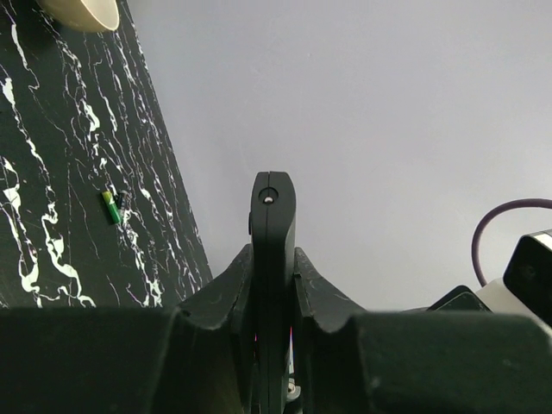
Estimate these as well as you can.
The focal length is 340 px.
[request] Tell me how much more distant point (x=43, y=43) is than point (x=274, y=253).
(A) 9.3 cm (B) 16.5 cm (C) 29.2 cm
[reply] (C) 29.2 cm
[request] What's the depth of point (x=415, y=220) in this frame?
(A) 49.2 cm (B) 31.7 cm (C) 76.4 cm
[reply] (C) 76.4 cm
[request] point (x=118, y=52) or point (x=258, y=78) nearer to camera
(A) point (x=258, y=78) (B) point (x=118, y=52)
[reply] (B) point (x=118, y=52)
[request] Tell me the distance between point (x=526, y=190) and point (x=118, y=52).
(A) 159.3 cm (B) 86.9 cm
[reply] (B) 86.9 cm
[request] From where this photo was taken, how far away is point (x=526, y=190)?
(A) 73.3 cm (B) 131.2 cm
[reply] (A) 73.3 cm
